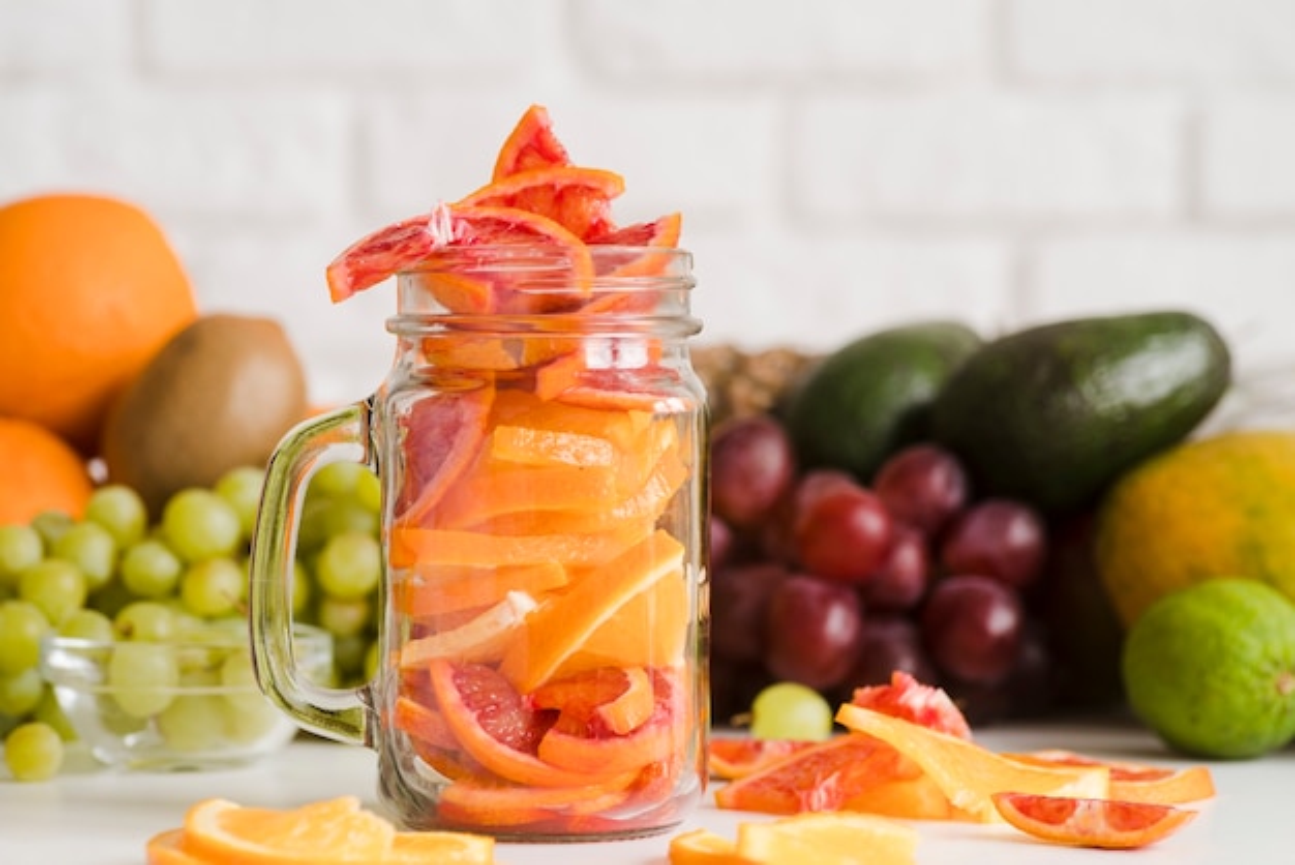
- spatial distance the avocado @ <1078, 402> to the glass bowl @ <176, 696> (centimeters): 28.8
- the orange slice @ <973, 764> size along longest axis (centimeters): 6.8
- camera-to-glass bowl distance (centimeters): 74.5
- which farther the avocado @ <1078, 402> or the orange slice @ <973, 764>: avocado
